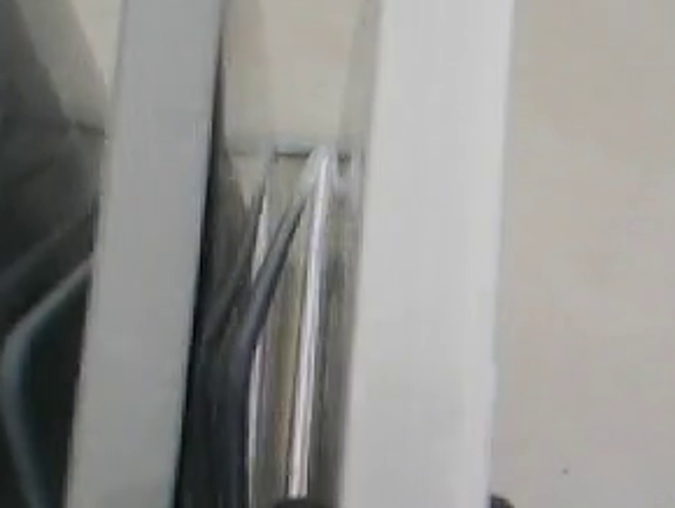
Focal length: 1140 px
For this image, is point [112, 199] less than 20 centimetres away from the camera? Return a boolean. Answer: true
Seen from the camera, which is farther off, point [536, 432] or point [196, 371]? Answer: point [536, 432]
What's the distance between point [650, 306] and point [394, 10] in cm? Answer: 24.9
Can you tell me which is farther away, point [394, 10] or point [299, 15]? Answer: point [299, 15]
